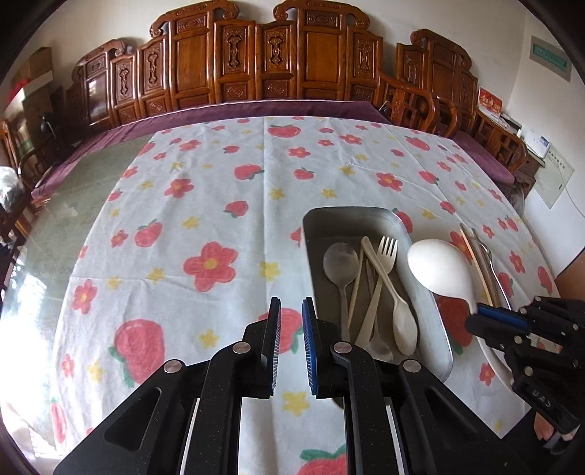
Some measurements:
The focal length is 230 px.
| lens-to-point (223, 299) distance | 23.7 cm |
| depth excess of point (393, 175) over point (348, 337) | 18.7 cm |
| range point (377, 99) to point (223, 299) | 129.8 cm |
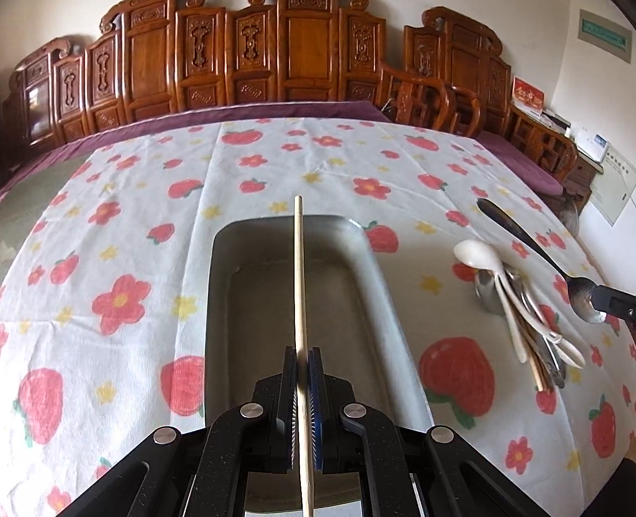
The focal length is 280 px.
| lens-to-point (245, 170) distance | 39.5 cm |
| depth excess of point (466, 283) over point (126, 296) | 5.1 cm |
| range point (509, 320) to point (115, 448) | 37.4 cm |
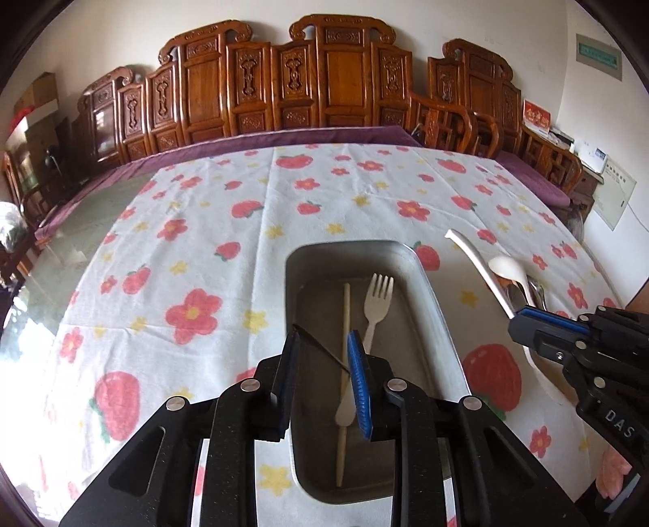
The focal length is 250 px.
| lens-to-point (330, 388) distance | 19.3 cm |
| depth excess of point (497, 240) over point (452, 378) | 16.9 cm |
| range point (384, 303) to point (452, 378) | 10.1 cm |
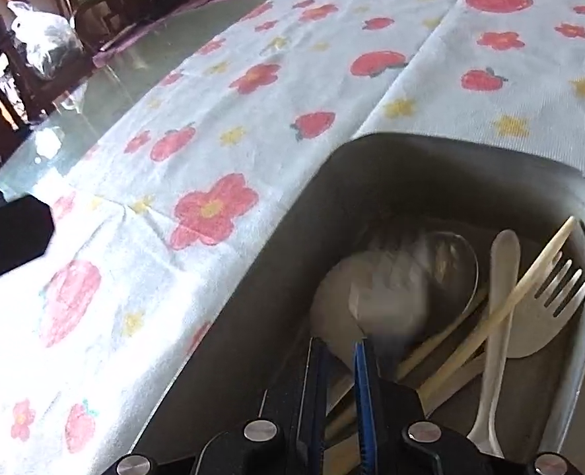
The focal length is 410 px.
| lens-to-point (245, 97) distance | 37.1 cm |
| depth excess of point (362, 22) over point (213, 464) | 34.2 cm |
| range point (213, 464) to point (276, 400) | 2.8 cm |
